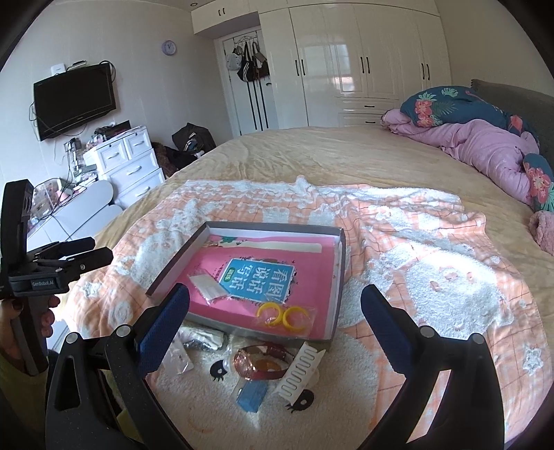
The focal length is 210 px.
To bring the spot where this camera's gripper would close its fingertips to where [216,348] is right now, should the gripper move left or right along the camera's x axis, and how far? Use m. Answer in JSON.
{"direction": "left", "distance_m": 0.078}

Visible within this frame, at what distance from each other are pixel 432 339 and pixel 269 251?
36.3cm

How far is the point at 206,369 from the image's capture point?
0.229 metres

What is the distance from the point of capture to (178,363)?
225 millimetres

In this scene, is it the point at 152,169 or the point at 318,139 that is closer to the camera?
the point at 318,139

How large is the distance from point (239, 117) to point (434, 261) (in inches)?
141.04

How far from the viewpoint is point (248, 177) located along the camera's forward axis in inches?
30.70

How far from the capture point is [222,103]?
2966 mm

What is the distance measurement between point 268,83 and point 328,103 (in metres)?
1.113

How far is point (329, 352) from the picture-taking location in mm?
233

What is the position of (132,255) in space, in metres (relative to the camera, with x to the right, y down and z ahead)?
(-0.377, 0.075, 0.467)

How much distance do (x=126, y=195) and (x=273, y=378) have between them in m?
1.638

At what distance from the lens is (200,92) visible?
7.874ft

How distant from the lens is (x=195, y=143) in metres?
2.110

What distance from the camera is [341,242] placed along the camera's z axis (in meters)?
0.369

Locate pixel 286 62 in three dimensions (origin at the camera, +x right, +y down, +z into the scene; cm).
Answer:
(14.5, -203.7, 203.7)

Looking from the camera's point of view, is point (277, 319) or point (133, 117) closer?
point (277, 319)

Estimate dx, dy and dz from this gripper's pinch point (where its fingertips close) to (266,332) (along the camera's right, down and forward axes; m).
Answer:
(-0.012, 0.090, 0.104)

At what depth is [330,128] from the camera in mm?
1493

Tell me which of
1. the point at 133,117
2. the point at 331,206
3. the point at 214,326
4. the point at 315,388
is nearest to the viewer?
the point at 315,388

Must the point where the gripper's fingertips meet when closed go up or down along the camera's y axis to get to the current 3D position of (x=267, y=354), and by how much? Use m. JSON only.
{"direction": "down", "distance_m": 0.126}

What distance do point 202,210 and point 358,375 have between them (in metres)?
0.557

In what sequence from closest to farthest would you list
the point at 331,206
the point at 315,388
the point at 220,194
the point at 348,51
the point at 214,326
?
the point at 315,388 < the point at 214,326 < the point at 331,206 < the point at 220,194 < the point at 348,51

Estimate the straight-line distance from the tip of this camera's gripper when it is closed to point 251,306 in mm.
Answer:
203

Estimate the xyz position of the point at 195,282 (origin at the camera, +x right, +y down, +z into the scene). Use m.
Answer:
(-0.136, 0.093, 0.336)

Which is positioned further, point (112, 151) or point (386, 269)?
point (112, 151)

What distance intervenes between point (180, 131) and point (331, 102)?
1847mm
